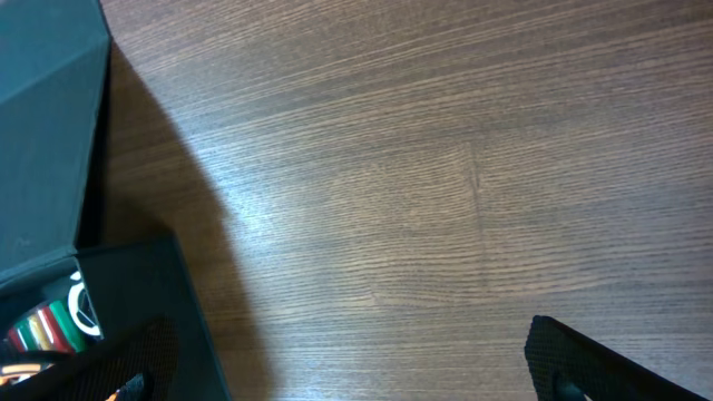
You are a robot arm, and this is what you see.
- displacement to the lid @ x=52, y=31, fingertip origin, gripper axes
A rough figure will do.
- Left 25 cm; up 7 cm; forward 26 cm.
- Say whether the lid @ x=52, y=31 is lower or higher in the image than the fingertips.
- Higher.
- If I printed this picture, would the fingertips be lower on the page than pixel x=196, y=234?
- Yes.
